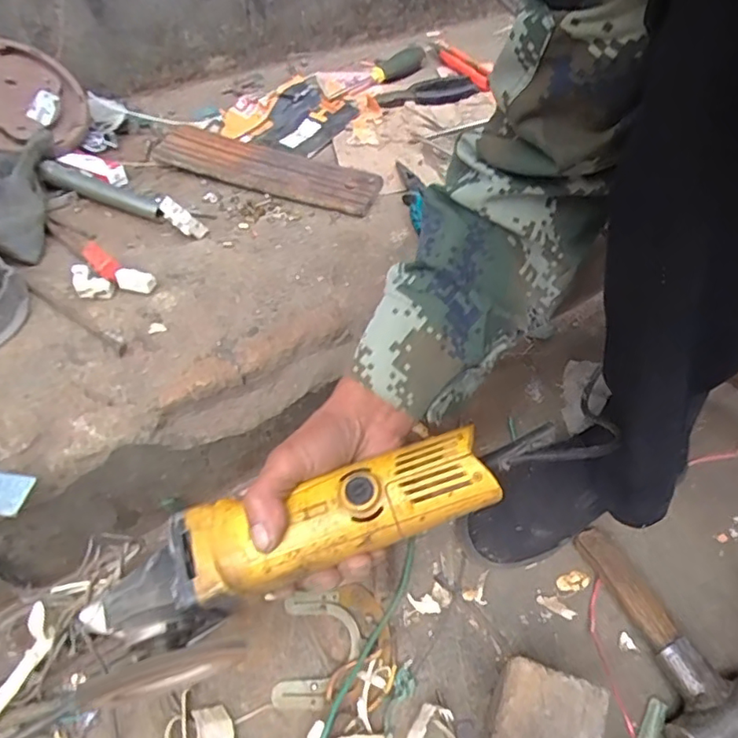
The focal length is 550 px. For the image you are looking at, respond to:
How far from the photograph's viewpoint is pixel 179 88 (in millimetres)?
835

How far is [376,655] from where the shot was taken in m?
0.470

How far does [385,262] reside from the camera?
60.2 cm

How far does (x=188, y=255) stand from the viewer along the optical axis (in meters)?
0.593

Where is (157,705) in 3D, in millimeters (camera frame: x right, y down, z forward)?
(-170, 275, 460)

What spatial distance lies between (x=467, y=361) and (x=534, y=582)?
0.825 feet

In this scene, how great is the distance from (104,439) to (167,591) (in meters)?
0.167

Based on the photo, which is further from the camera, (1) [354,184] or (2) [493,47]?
(2) [493,47]

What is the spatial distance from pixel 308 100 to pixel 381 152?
0.145 meters

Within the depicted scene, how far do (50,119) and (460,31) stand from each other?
71.1cm

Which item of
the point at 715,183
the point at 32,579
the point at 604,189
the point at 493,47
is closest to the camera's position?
the point at 715,183

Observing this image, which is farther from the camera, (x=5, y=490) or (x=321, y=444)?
(x=5, y=490)

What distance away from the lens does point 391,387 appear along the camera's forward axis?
0.394m

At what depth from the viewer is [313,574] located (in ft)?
1.202

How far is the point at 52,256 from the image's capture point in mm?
588

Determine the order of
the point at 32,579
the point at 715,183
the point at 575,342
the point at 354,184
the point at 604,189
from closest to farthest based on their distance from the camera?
the point at 715,183 < the point at 604,189 < the point at 32,579 < the point at 354,184 < the point at 575,342

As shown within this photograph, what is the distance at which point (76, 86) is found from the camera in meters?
0.724

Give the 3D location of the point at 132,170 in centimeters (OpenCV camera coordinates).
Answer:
(-28.4, -24.1, 70.0)

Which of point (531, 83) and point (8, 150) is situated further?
point (8, 150)

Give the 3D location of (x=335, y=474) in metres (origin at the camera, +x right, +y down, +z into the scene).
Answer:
(-0.021, 0.070, 0.368)

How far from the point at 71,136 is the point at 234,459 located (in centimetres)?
43.9

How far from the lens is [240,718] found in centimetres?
45.3

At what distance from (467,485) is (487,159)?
21.9 cm
